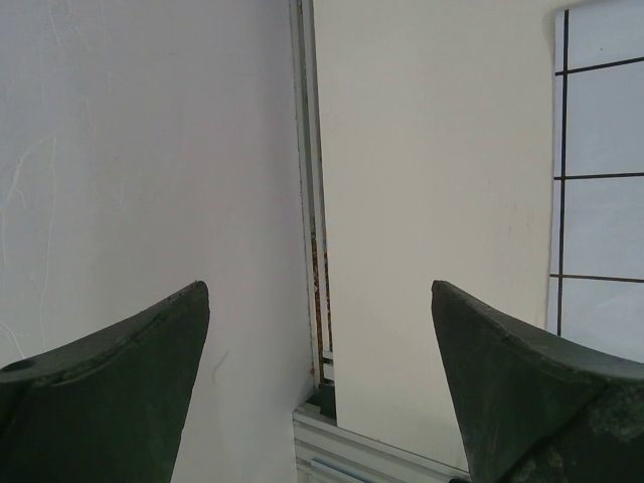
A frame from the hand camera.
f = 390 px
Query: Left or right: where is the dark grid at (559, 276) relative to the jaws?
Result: Relative to my fingers, the dark grid at (559, 276) is on my right.
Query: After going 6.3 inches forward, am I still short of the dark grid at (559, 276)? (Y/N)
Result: N
